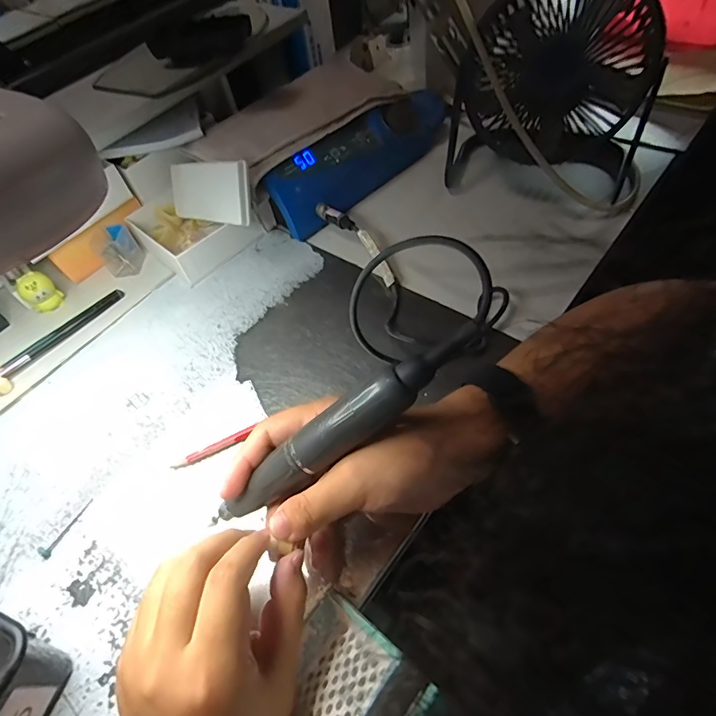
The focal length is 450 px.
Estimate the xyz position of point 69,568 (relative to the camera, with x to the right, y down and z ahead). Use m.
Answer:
(-0.211, 0.154, 0.323)

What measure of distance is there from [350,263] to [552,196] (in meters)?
0.24

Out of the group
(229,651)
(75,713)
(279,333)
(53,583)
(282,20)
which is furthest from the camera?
(282,20)

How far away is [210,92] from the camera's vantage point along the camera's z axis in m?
0.56

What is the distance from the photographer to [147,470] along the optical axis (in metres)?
0.36

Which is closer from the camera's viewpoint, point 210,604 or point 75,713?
point 210,604

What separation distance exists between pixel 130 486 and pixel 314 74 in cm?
52.7

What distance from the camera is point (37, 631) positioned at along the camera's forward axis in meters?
0.30

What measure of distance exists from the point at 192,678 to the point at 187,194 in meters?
0.46

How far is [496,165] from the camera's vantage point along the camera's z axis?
52.3cm

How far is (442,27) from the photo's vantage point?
0.51 m

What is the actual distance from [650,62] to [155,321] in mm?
521

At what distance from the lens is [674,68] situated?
24.92 inches

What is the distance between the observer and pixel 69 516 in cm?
34.5

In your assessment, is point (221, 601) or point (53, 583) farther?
point (53, 583)

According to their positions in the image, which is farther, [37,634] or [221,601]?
[37,634]

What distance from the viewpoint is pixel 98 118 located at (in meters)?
0.51

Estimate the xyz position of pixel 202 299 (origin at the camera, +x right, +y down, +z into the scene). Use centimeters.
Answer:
(-16.5, -6.3, 46.4)

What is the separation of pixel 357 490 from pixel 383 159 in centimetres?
42.4

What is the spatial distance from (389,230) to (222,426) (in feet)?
0.91

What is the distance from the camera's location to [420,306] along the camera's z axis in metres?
0.43

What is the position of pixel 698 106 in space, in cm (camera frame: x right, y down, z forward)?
(41.2, -30.6, 55.5)

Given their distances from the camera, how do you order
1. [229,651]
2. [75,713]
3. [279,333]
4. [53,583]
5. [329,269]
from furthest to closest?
[329,269]
[279,333]
[53,583]
[75,713]
[229,651]
